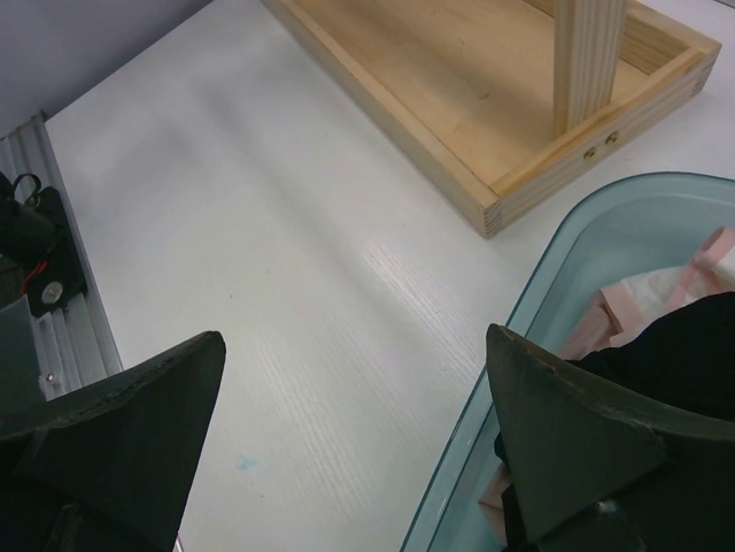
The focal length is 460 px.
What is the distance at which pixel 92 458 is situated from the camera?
0.257 feet

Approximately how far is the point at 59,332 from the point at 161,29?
512mm

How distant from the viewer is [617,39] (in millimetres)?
314

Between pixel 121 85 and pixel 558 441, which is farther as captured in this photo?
pixel 121 85

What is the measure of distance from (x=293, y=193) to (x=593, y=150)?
29.5 centimetres

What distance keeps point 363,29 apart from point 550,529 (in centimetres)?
60.4

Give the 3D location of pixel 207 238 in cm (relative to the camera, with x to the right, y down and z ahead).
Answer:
(-18.1, -4.5, 50.4)

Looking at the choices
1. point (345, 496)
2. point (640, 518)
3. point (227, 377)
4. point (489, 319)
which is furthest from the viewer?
point (227, 377)

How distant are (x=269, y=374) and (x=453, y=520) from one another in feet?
0.64

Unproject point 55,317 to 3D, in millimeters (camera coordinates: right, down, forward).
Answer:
(-364, 45, 520)

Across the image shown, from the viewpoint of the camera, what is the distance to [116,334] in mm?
484

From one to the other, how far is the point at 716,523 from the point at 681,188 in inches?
11.62

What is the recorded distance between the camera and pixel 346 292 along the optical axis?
1.394 feet

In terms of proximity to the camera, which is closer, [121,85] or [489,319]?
[489,319]

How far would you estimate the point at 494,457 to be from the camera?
284 millimetres

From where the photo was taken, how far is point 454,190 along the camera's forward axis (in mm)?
403

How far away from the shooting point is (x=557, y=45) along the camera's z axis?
0.31 m

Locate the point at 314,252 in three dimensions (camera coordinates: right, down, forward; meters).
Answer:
(-0.056, -0.027, 0.454)

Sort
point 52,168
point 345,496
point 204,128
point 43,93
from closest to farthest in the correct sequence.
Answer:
point 345,496 < point 204,128 < point 52,168 < point 43,93

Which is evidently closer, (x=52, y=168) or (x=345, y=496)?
(x=345, y=496)

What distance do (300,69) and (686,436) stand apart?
24.05 inches

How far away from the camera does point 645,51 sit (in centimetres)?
41.3

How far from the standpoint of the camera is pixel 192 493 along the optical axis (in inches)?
15.16
